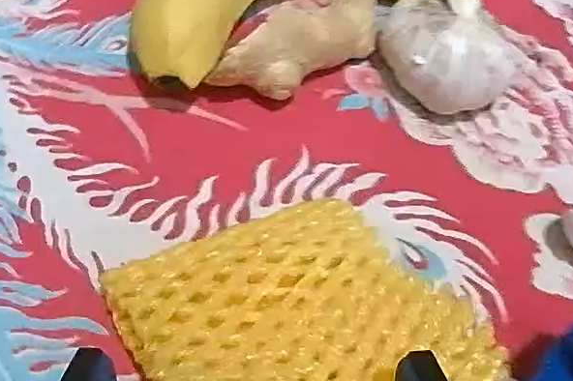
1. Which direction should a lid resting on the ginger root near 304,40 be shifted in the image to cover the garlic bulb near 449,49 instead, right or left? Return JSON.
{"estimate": "right"}
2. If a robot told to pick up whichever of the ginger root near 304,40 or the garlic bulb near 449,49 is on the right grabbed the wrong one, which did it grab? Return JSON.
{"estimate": "the ginger root"}
